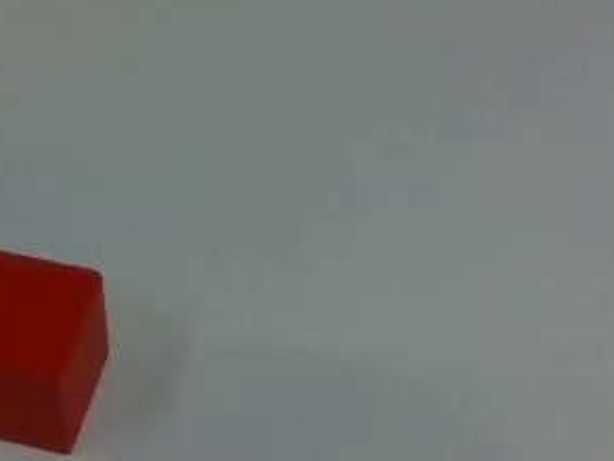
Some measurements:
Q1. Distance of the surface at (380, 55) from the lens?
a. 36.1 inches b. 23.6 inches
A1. b

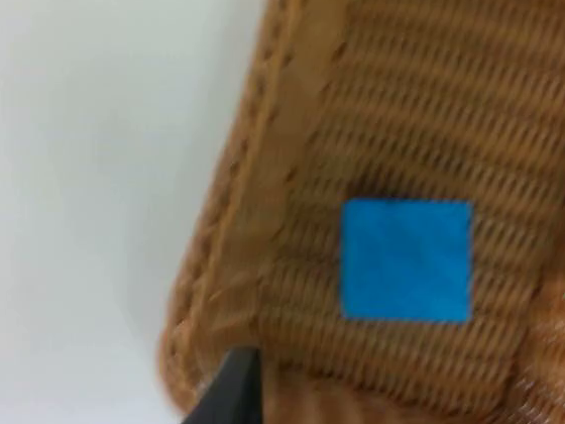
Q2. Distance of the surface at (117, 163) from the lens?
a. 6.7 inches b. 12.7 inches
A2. b

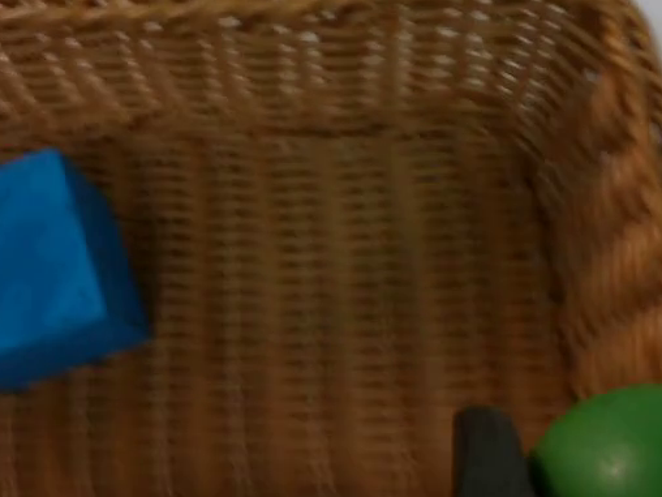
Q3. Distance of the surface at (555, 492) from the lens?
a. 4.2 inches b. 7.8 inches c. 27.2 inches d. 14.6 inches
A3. a

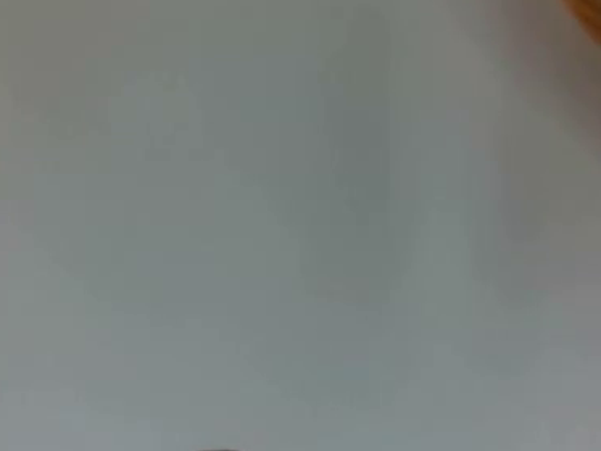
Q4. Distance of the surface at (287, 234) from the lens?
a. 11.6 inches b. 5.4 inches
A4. a

